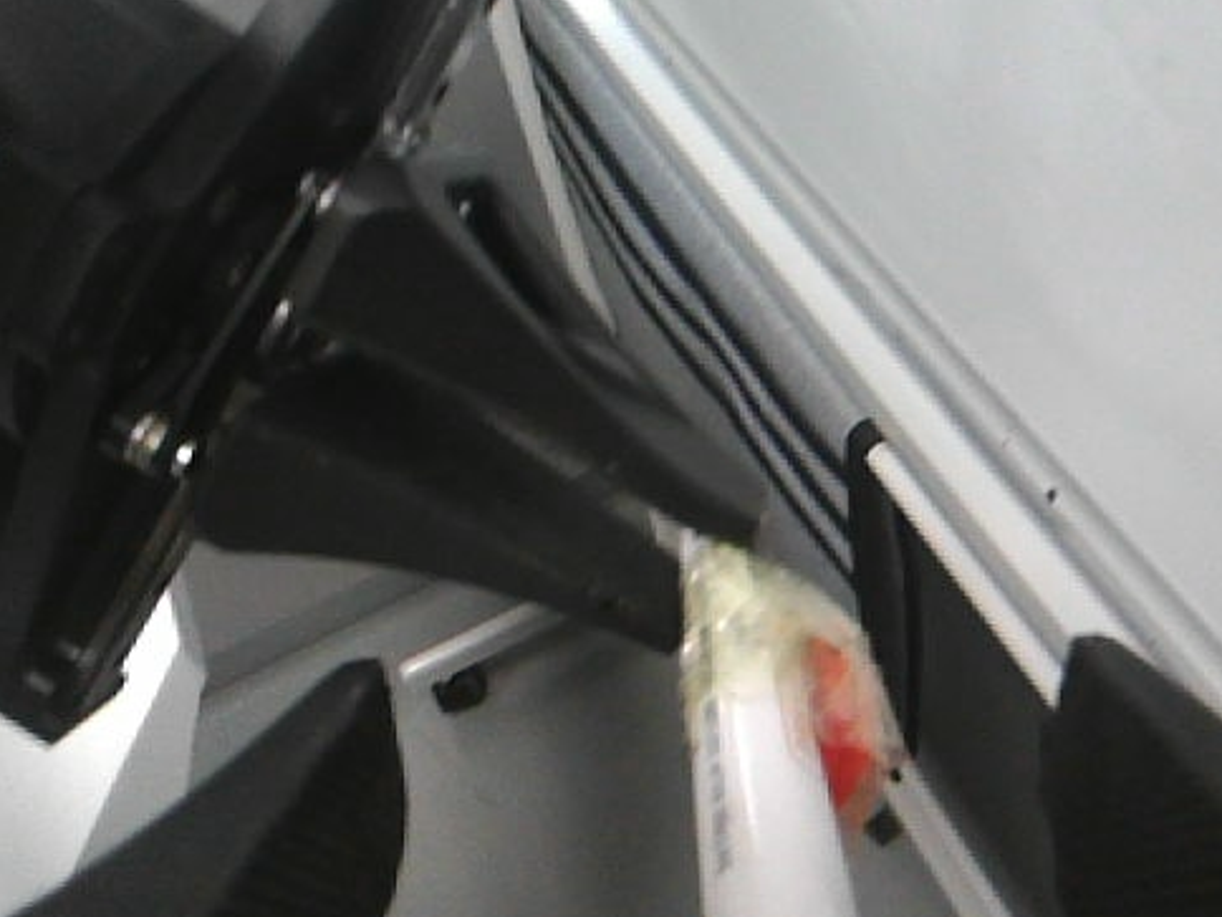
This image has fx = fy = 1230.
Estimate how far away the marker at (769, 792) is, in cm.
11.9
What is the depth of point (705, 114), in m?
0.50
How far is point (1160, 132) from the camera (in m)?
0.23
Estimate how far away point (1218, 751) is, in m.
0.09
